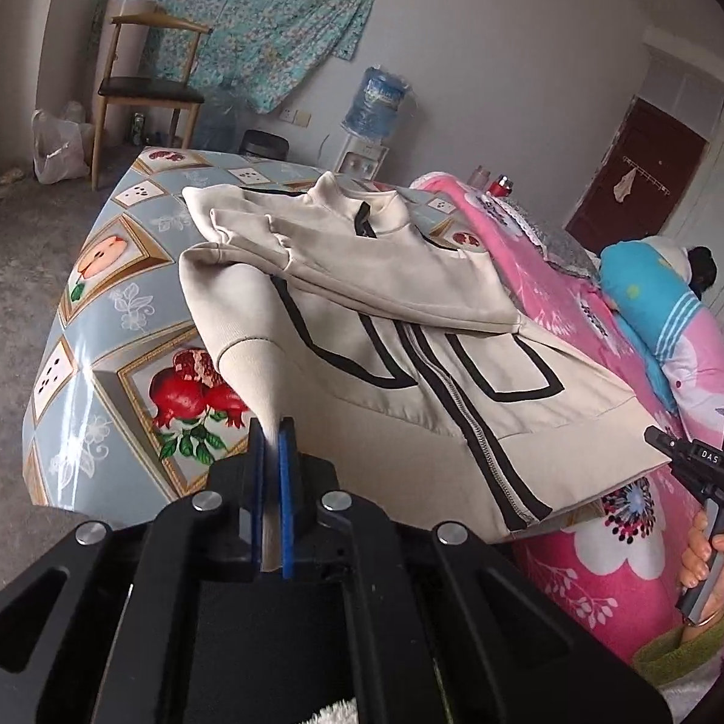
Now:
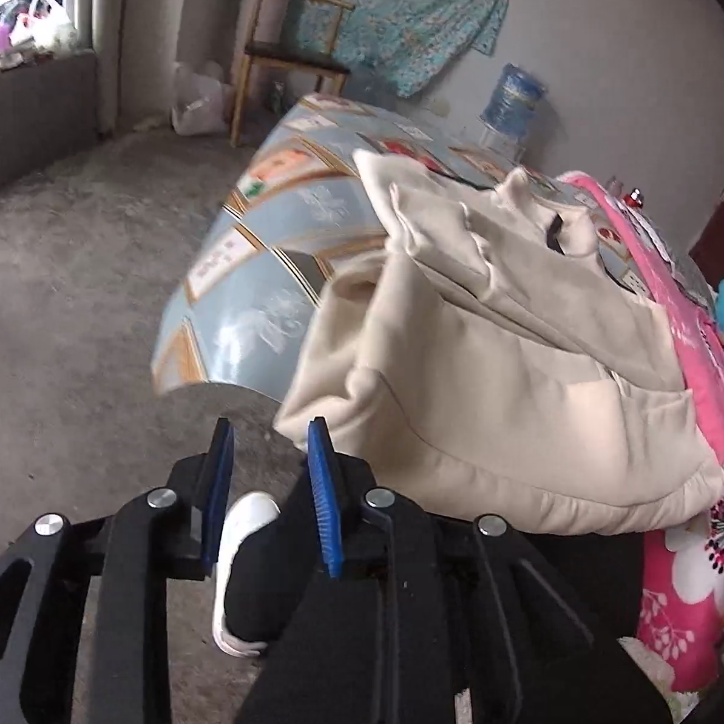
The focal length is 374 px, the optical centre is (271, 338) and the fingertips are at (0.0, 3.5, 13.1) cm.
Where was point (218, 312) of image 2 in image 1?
[50, 439]
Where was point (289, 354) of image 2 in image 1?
[99, 474]
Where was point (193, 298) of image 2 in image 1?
[36, 419]
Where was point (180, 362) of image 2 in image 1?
[33, 484]
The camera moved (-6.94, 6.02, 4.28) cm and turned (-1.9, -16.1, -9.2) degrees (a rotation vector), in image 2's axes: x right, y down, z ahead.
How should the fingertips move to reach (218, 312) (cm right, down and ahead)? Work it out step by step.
Match in image 1: (50, 439)
Lens distortion: too large to triangulate
Estimated depth ≈ 23.6 cm
Right of the camera = (x - centre x) × depth / focal length = (218 - 271) × 23.6 / 374 = -3.3 cm
Down from the camera = (y - centre y) × depth / focal length = (312 - 338) × 23.6 / 374 = -1.6 cm
From the fingertips = (right, down, depth) - fingertips = (-3.3, -1.6, 23.6) - (0.0, 3.5, 13.1) = (-3.3, -5.1, 10.5) cm
Between the fingers? no
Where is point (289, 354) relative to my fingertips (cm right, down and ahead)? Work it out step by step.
Match in image 1: (99, 474)
Lens distortion: too large to triangulate
Estimated depth ≈ 19.5 cm
Right of the camera = (x - centre x) × depth / focal length = (289 - 271) × 19.5 / 374 = 0.9 cm
Down from the camera = (y - centre y) × depth / focal length = (354 - 338) × 19.5 / 374 = 0.8 cm
From the fingertips = (right, down, depth) - fingertips = (0.9, 0.8, 19.5) - (0.0, 3.5, 13.1) = (0.9, -2.7, 6.4) cm
Between the fingers? no
